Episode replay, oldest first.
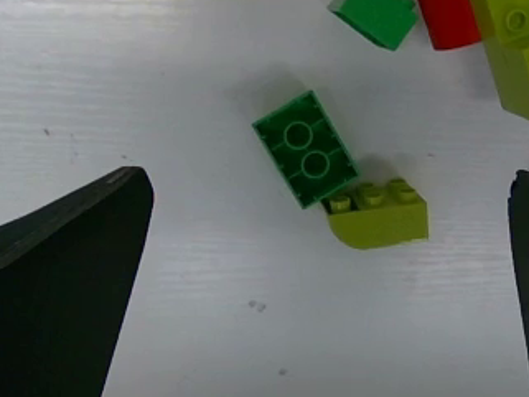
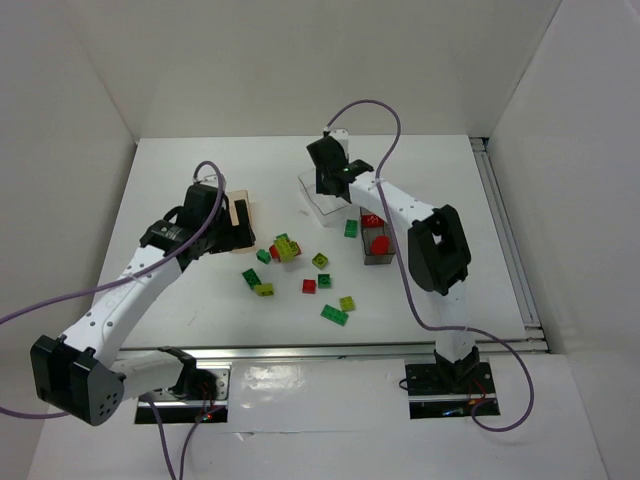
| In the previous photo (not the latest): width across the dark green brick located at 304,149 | 3.2 centimetres |
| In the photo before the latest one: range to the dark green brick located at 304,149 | 30.0 centimetres |
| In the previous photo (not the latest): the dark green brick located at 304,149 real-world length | 4.7 centimetres |
